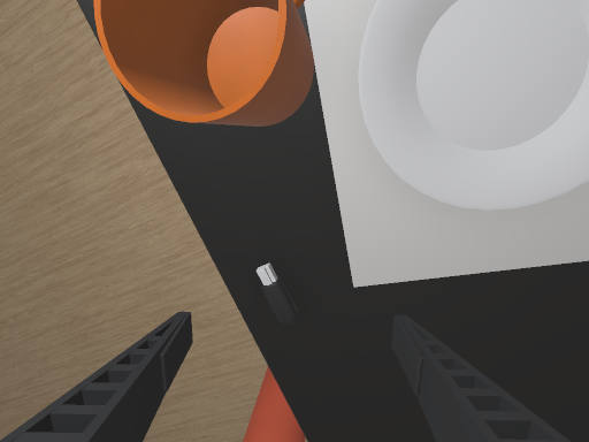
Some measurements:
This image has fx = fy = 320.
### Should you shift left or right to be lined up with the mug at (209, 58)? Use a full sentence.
To bring the tool in line with the mug at (209, 58), nudge it left.

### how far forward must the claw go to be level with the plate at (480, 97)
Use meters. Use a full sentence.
To be level with the plate at (480, 97), the gripper must still advance 0.094 meters.

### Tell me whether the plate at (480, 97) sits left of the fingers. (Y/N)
N

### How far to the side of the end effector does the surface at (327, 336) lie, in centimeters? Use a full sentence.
Measured left/right from the fingertips, the surface at (327, 336) sits 3.0 centimeters right.

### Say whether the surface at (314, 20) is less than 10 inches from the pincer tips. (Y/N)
Y

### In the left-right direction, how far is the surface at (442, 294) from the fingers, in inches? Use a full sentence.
The lateral offset of the surface at (442, 294) from the gripper fingertips is 4.7 inches right.

